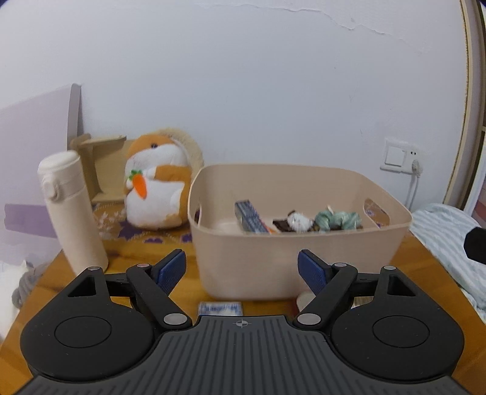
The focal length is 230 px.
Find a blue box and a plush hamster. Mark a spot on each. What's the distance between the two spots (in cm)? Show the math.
Blue box: at (251, 216), depth ~ 33.8 cm
Plush hamster: at (158, 182), depth ~ 34.2 cm
Gap across the image ~ 15.5 cm
Depth gap = 34.2 - 33.8 = 0.4 cm
Straight-line distance = sqrt(gap across the image**2 + depth gap**2) = sqrt(15.5**2 + 0.4**2) = 15.5 cm
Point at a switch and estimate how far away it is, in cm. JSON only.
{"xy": [396, 156], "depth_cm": 52.5}
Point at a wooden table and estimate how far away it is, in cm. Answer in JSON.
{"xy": [182, 292], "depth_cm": 28.0}
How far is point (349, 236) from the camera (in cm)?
21.3
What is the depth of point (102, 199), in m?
0.475
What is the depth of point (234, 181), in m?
0.394
